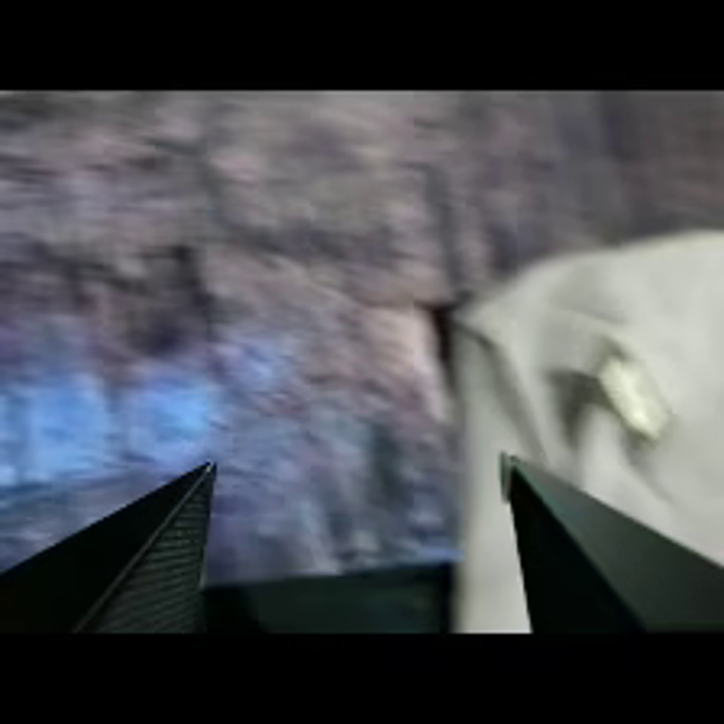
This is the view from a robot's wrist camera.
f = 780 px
Find the depth of pixel (x=421, y=615). 391 mm
Please report the distance between the lens and pixel (x=111, y=437). 359 mm
In three-dimensional space, how far apart are pixel (x=722, y=276) and pixel (x=421, y=615)? 235 mm
What's the distance to pixel (x=250, y=599) from the camera position? 377 mm
So how far away from us is pixel (x=712, y=134) in this picture? 401 mm
For this image, determine the depth of pixel (x=127, y=302). 356 mm
